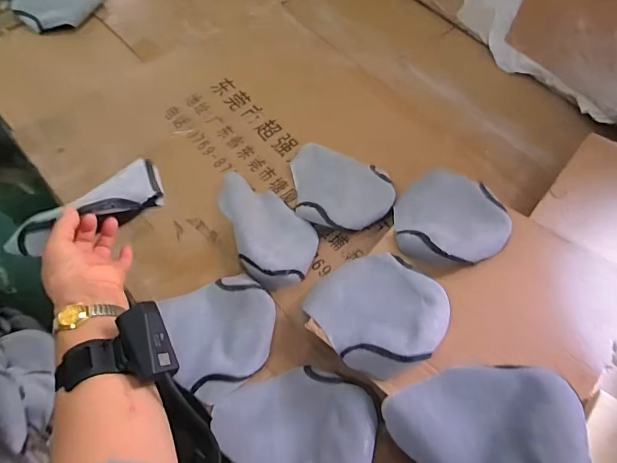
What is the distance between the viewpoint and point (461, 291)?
722 mm

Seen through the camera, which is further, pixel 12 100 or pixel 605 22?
pixel 12 100

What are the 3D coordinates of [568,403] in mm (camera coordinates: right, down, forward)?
(362, 239, 522)

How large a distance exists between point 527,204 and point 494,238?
0.858 feet

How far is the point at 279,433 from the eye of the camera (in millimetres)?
710

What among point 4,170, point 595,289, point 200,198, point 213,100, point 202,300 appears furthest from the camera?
point 4,170

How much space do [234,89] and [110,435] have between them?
936 millimetres

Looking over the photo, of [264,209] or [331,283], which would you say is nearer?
[331,283]

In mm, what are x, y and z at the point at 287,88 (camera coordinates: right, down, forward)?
(-50, -379, 1094)

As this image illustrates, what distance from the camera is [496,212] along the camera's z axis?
0.723m

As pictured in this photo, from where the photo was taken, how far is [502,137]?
983mm

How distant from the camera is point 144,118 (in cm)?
106.1

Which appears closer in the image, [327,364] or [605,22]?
[327,364]

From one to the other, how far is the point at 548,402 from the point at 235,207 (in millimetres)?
669

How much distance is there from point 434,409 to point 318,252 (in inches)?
15.11

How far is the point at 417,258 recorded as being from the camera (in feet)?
2.414

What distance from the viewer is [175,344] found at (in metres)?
0.800

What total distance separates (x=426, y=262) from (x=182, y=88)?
794 mm

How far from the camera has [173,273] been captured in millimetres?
897

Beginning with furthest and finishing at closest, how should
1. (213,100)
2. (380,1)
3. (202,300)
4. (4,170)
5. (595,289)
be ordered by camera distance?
(4,170), (380,1), (213,100), (202,300), (595,289)

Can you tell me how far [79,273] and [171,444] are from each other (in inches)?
7.61

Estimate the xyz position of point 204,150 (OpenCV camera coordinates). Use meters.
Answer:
(-0.247, -0.196, 1.024)

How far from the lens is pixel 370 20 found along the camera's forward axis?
1320 millimetres
